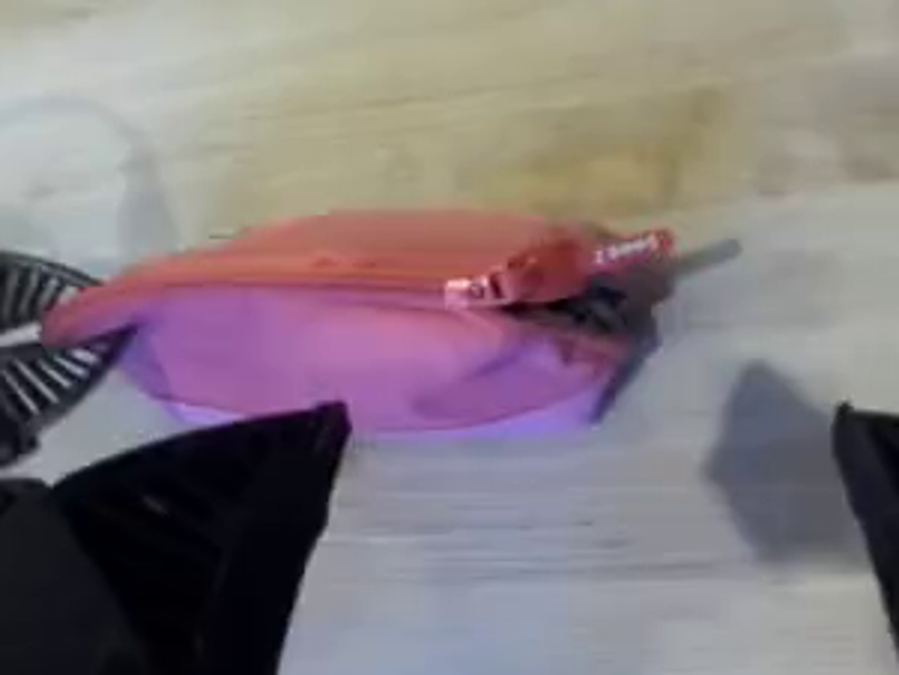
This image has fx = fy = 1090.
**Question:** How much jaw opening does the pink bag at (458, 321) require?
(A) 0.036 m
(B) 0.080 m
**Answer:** B

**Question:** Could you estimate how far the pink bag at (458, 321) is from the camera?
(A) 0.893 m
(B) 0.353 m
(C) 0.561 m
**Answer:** B

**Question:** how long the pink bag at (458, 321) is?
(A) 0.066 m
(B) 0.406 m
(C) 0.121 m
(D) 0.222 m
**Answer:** D

